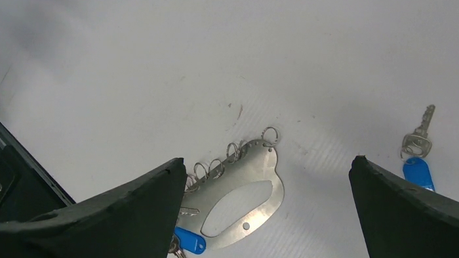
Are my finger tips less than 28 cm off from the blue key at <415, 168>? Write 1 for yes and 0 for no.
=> 1
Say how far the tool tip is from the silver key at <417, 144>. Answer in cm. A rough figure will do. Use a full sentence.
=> The silver key at <417, 144> lies roughly 19 cm from the fingertips.
